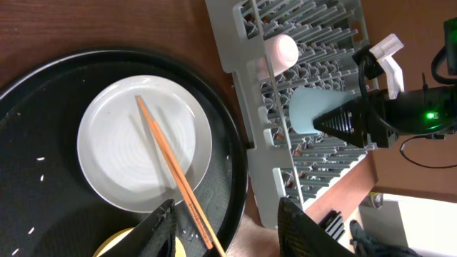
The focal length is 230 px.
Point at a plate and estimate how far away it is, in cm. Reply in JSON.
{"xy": [126, 171], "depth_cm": 30.9}
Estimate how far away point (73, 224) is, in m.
0.27
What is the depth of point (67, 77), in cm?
27.8
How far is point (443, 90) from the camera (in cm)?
25.7
